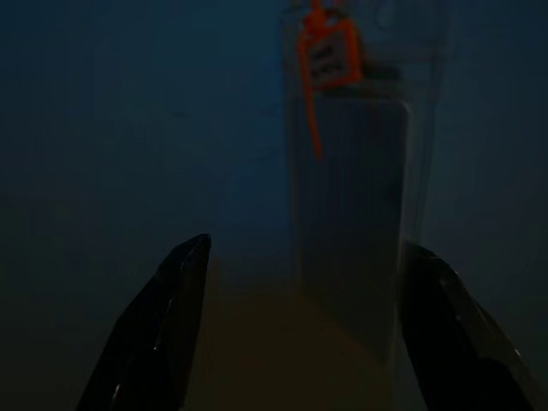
1. please estimate depth for the spot at pixel column 260, row 187
roughly 0.130 m
2. In terms of distance to the camera, which is greater: the spot at pixel column 495, row 348 or the spot at pixel column 405, row 175?
the spot at pixel column 405, row 175
3. The spot at pixel column 322, row 45 from the spot at pixel column 390, row 122, distance?
roughly 0.027 m
4. Quick one: depth of the spot at pixel column 179, row 374?
roughly 0.078 m
5. In this picture, how far from the camera is the spot at pixel column 390, row 122?
roughly 0.089 m
6. Check whether the distance from the camera to the spot at pixel column 322, row 45 exceeds 0.042 m. Answer yes or no.
yes
7. How much distance lies between the spot at pixel column 405, row 175 and the spot at pixel column 159, row 172, point to point?
roughly 0.088 m
